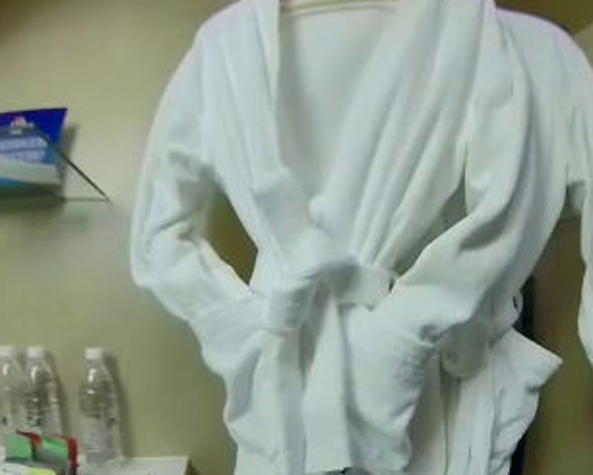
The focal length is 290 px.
* **depth at the bathrobe near (376, 221):** 0.273 m
* **which farther the point at (190, 183) vs the point at (469, 220):** the point at (190, 183)
* **farther item, the point at (239, 233) vs the point at (276, 466):** the point at (239, 233)
* **depth order the point at (276, 474) vs the point at (586, 439) - farther:** the point at (586, 439)
* **sensor-to-point at (239, 315) distance:** 0.257 m
